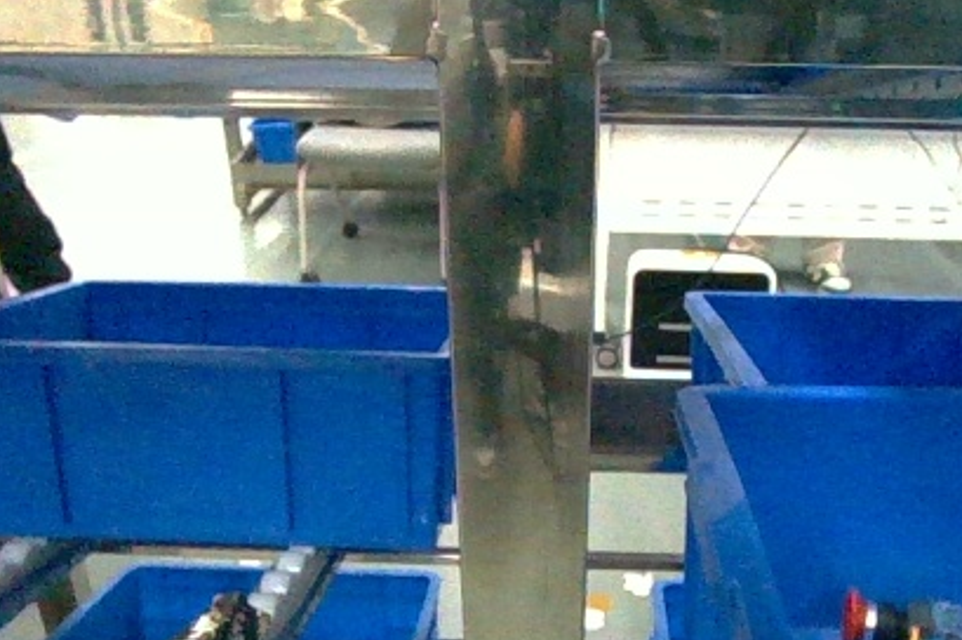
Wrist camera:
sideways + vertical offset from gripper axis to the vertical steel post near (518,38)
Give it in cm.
To line the gripper up with the vertical steel post near (518,38) in its own frame, it should move 2.0 cm left and 3.4 cm up.
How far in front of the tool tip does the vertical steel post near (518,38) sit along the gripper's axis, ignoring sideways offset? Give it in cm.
Ignoring sideways offset, the vertical steel post near (518,38) is ahead of the fingertips along the gripper's axis by 14.8 cm.
